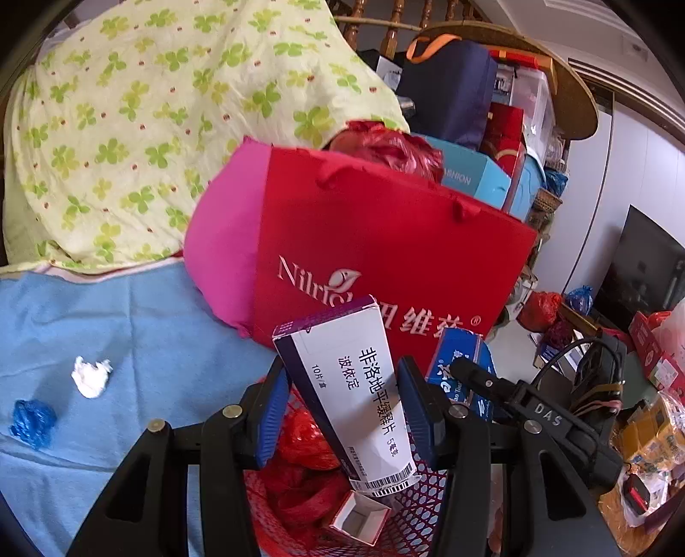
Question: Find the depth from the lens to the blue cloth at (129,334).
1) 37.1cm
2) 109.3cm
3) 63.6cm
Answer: 1) 37.1cm

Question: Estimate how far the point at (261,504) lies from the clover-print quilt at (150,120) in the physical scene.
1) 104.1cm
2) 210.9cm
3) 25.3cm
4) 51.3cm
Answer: 1) 104.1cm

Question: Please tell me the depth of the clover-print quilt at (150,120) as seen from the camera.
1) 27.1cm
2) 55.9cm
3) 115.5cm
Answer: 2) 55.9cm

